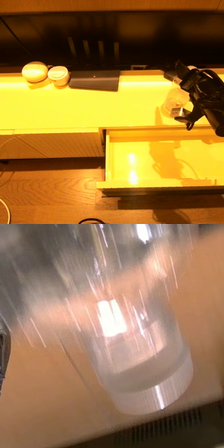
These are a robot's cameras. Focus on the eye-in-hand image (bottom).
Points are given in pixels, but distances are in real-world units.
The estimated distance from point (192, 283) to point (189, 300) is 0.9 in.
From the viewpoint of this photo, point (189, 300) is 17.0 in away.
From where the picture was taken, point (102, 397) is about 18.7 in away.
In terms of distance to the camera, between point (35, 439) and point (177, 297) the larger belongs to point (35, 439).
From the viewpoint of this photo, point (102, 397) is 18.8 in away.
Along the camera's viewing axis, point (192, 283) is 16.7 in out.
Point (35, 439) and point (102, 397) sit about 5.7 in from each other.
The image puts point (196, 249) at a depth of 16.1 in.
